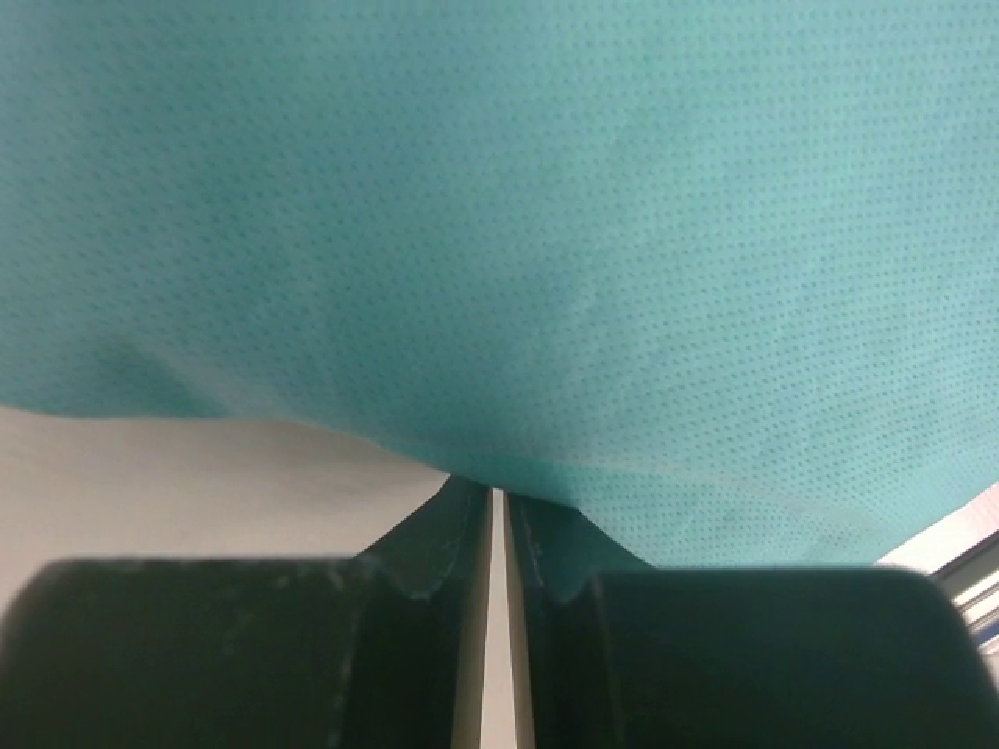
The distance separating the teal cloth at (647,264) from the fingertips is 6cm.
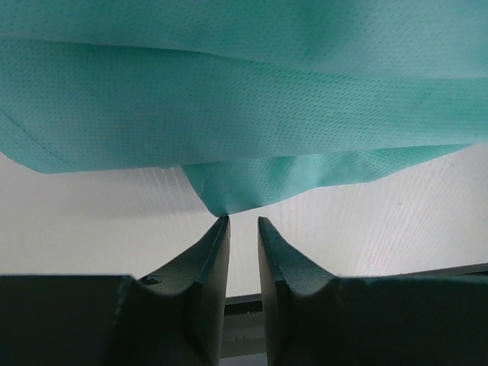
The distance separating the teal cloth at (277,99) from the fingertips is 7cm.
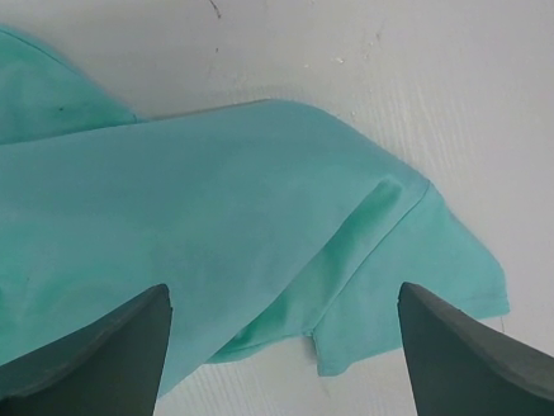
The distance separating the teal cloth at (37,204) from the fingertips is 19cm.
